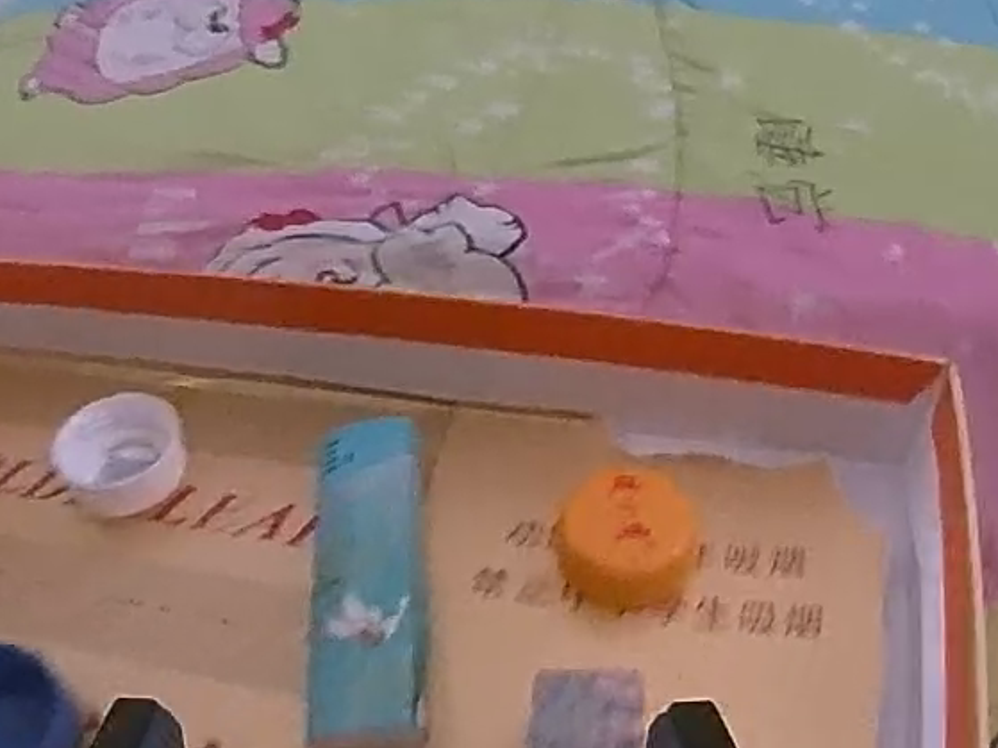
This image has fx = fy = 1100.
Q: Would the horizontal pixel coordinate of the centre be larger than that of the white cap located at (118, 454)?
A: Yes
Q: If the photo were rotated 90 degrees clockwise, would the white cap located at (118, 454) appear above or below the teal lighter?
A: Above
